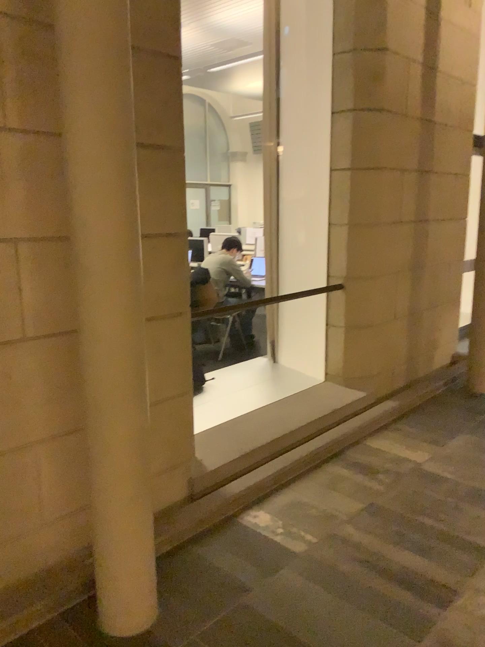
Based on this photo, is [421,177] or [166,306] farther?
[421,177]

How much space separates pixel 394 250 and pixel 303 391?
1.32 m

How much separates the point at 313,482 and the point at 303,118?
272 centimetres

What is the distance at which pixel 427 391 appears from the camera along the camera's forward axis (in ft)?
14.3

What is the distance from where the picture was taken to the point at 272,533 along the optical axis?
8.15ft

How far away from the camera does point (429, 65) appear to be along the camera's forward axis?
423cm

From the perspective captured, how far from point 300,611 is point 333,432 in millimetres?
1542

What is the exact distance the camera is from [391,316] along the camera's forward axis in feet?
14.1

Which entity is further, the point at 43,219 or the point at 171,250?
the point at 171,250

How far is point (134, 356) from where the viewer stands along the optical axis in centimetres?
178

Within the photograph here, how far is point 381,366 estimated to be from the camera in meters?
4.27

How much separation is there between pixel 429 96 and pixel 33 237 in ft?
11.6

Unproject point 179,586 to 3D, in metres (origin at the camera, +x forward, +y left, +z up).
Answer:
(2.13, 0.25, -1.07)

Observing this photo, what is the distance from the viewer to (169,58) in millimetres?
2352

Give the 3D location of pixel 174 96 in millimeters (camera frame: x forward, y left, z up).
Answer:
(2404, 301, 987)

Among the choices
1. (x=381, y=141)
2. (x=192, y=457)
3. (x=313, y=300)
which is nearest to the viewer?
(x=192, y=457)

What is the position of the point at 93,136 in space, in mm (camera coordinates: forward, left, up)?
(1566, 432, 525)

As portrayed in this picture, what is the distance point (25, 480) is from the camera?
2172 mm

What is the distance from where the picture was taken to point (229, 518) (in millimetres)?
2607

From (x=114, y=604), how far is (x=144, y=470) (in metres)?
0.50

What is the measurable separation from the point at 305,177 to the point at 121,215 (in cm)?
283

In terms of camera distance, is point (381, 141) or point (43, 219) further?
point (381, 141)

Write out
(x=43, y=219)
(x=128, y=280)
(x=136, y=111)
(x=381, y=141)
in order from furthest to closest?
(x=381, y=141), (x=136, y=111), (x=43, y=219), (x=128, y=280)
